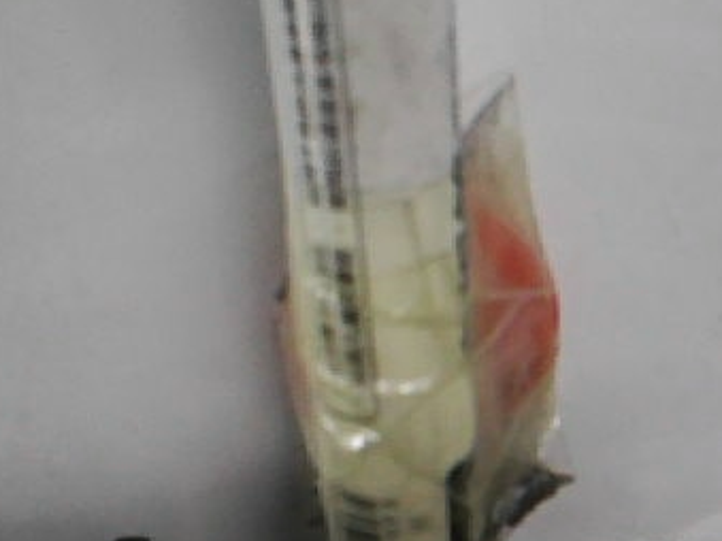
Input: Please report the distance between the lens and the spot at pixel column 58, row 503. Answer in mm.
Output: 123 millimeters.
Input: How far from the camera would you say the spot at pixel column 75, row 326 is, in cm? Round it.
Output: 12 centimeters.
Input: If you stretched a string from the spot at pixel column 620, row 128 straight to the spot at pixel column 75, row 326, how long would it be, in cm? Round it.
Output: 6 centimeters.
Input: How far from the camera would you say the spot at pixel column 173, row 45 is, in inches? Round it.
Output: 4 inches.
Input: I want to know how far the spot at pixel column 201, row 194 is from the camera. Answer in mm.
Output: 111 millimeters.
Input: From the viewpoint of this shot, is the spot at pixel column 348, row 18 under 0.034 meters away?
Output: No.
